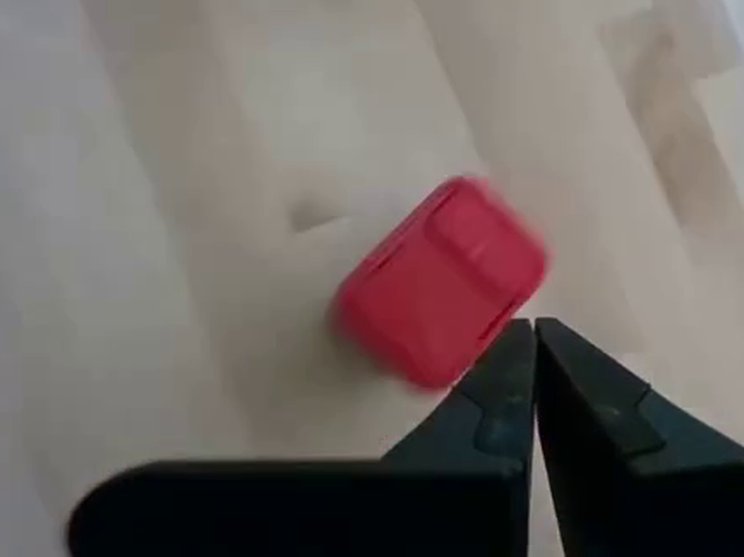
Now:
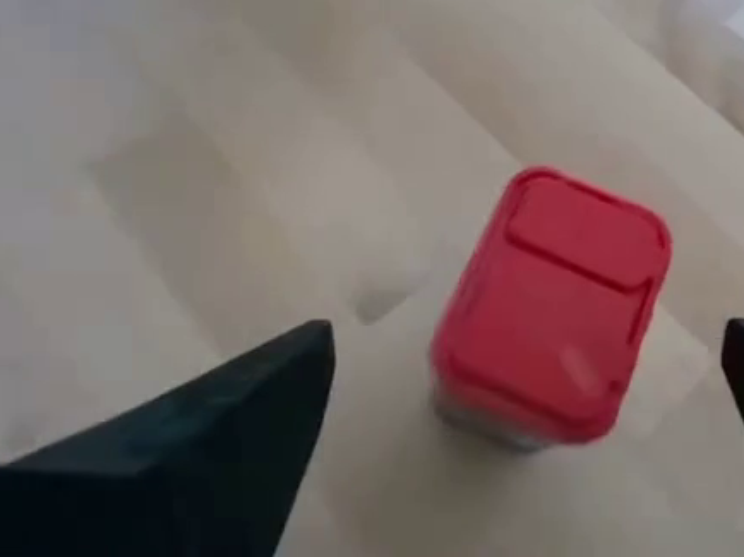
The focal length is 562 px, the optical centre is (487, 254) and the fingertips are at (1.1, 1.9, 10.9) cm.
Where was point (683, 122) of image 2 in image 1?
[618, 156]
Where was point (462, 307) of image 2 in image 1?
[371, 267]
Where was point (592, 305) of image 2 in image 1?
[466, 303]
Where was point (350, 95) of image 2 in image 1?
[346, 13]
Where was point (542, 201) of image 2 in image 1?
[459, 210]
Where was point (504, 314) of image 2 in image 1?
[402, 287]
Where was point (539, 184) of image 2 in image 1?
[461, 193]
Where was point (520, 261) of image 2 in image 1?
[427, 251]
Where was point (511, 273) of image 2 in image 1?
[417, 258]
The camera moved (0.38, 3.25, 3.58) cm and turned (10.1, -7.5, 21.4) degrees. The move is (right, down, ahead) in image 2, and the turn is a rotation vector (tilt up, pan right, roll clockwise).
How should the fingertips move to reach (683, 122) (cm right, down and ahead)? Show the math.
Same point in image 1: (618, 156)
Lens distortion: small
Without the rotation = (618, 156) rotated by (-10.1, 7.5, -21.4) degrees = (665, 197)
Disparity in y = 197 − 122 = 75 px
Pixels from centre = 197 − 254 = -57 px
Depth = (focal length × move down − pixels from centre × move ahead) / disparity = (562 × 3.25 − (-57) × 3.58) / 75 = (1826.5 − (-204.06)) / 75 = 2030.56 / 75 = 27.1 cm
Right of the camera = (x − centre x) × depth / focal length = (683 − 487) × 27.1 / 562 = 9.5 cm
Down from the camera = (y − centre y) × depth / focal length = (122 − 254) × 27.1 / 562 = -6.4 cm
From the fingertips = (right, down, depth) − fingertips = (9.5, -6.4, 27.1) − (1.1, 1.9, 10.9) = (8.4, -8.3, 16.2) cm
If I closed now, would that point be between the fingertips? no
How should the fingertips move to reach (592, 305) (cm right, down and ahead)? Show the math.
Same point in image 1: (466, 303)
Lens distortion: small
Without the rotation = (466, 303) rotated by (-10.1, 7.5, -21.4) degrees = (578, 394)
Disparity in y = 394 − 305 = 89 px
Pixels from centre = 394 − 254 = 140 px
Depth = (focal length × move down − pixels from centre × move ahead) / disparity = (562 × 3.25 − 140 × 3.58) / 89 = (1826.5 − 501.2) / 89 = 1325.3 / 89 = 14.9 cm
Right of the camera = (x − centre x) × depth / focal length = (592 − 487) × 14.9 / 562 = 2.8 cm
Down from the camera = (y − centre y) × depth / focal length = (305 − 254) × 14.9 / 562 = 1.4 cm
From the fingertips = (right, down, depth) − fingertips = (2.8, 1.4, 14.9) − (1.1, 1.9, 10.9) = (1.7, -0.5, 4.0) cm
If I closed now, would that point be between the fingertips? no
